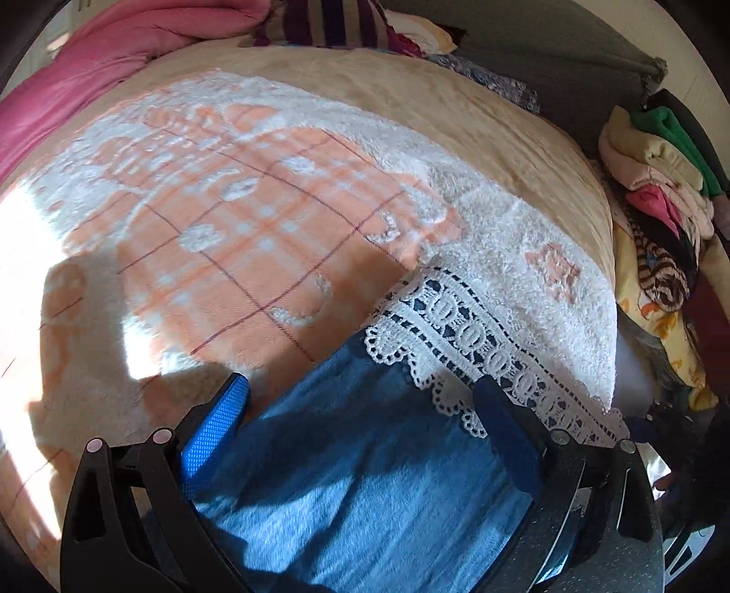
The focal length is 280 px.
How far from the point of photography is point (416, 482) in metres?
0.093

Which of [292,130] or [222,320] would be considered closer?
[222,320]

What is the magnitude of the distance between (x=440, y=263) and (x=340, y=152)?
139 millimetres

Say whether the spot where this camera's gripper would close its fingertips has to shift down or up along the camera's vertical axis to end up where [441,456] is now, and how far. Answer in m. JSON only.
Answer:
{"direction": "down", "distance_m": 0.029}

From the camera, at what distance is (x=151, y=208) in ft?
0.480

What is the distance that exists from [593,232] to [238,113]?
427 millimetres

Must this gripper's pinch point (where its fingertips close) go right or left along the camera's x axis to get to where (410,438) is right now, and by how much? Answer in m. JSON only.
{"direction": "right", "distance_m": 0.019}

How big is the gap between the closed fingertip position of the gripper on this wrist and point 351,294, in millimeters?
40

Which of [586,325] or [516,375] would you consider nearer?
[516,375]

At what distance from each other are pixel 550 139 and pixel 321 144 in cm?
59.2

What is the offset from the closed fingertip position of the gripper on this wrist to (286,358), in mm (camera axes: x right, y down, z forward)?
(-34, -8, -9)

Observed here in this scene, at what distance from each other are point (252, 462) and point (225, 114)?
0.273 meters

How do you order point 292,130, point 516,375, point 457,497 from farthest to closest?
point 292,130 → point 516,375 → point 457,497

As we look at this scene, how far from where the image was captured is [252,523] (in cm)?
7.2

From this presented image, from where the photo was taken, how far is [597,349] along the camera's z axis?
0.169 metres

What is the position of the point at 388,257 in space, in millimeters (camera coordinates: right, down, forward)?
(15, -25, 161)

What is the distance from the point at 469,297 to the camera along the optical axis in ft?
0.392

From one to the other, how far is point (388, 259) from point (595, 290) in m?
0.211

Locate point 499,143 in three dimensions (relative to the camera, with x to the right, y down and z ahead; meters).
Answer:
(0.198, -0.226, 0.323)

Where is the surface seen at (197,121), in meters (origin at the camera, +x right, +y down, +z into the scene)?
(-0.160, -0.174, 0.195)

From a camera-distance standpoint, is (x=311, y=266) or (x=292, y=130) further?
(x=292, y=130)

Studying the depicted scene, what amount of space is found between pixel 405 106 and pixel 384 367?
35.6cm

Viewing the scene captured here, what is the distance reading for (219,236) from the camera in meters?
0.146

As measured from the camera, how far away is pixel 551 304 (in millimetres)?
174

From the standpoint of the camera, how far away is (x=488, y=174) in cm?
25.4

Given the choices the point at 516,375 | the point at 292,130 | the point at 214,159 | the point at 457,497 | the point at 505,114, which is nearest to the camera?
the point at 457,497

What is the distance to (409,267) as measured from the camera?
160 millimetres
